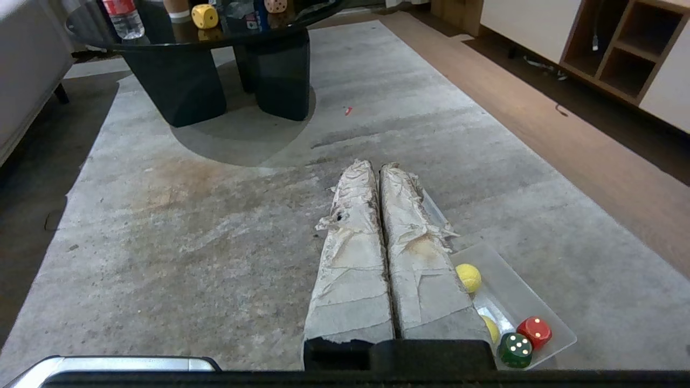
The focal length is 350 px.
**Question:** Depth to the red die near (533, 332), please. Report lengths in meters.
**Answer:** approximately 0.68m

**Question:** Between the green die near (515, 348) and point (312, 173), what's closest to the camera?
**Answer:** the green die near (515, 348)

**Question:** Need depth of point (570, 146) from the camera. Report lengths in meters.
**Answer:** approximately 1.21m

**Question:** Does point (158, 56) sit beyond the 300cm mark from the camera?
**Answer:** no

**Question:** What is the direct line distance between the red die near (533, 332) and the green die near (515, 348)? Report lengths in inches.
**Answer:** approximately 2in

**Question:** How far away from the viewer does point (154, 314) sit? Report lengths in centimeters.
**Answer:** approximately 81cm

